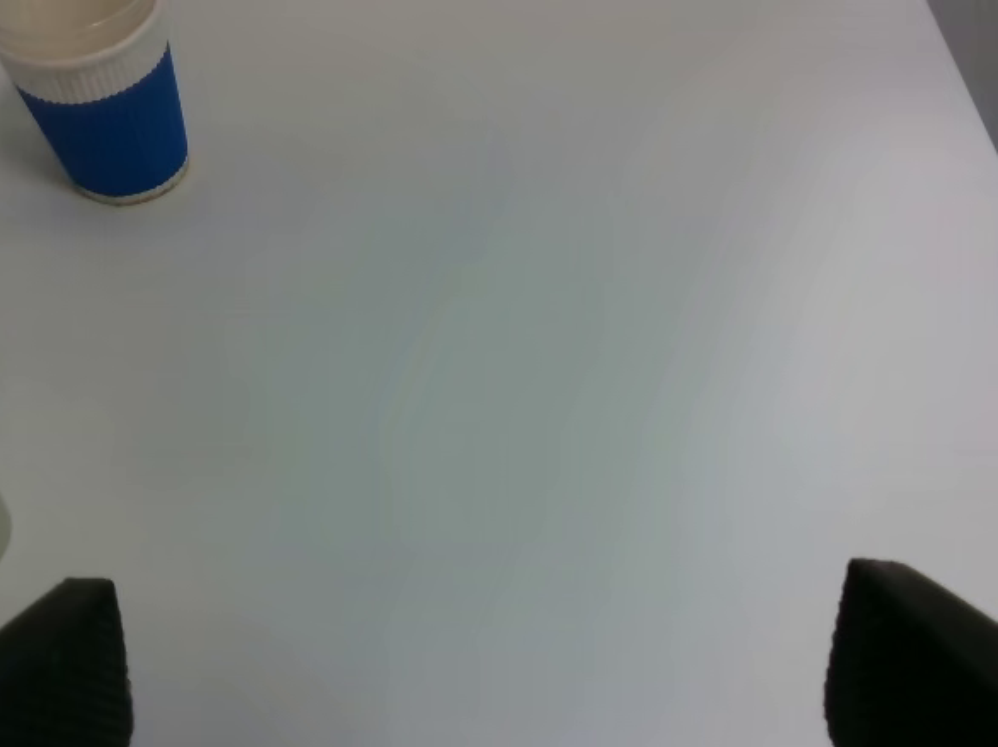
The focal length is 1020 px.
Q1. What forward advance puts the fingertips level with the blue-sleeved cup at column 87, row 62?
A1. Still 33.5 cm.

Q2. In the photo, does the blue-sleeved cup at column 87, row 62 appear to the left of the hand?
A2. yes

